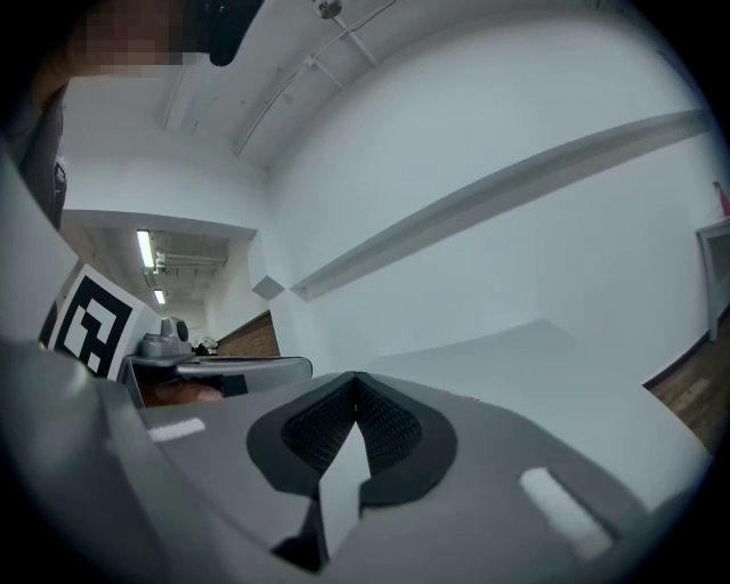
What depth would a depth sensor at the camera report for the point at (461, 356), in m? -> around 0.69 m
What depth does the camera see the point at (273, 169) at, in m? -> around 1.70 m
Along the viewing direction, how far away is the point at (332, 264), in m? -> around 1.26 m
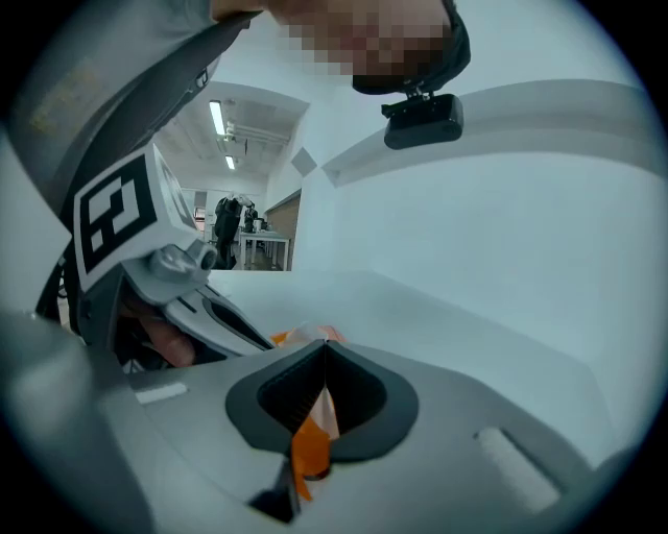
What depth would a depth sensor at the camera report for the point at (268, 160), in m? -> around 4.11 m
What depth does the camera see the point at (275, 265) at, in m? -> around 3.35 m
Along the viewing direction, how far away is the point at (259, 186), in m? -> around 4.82 m
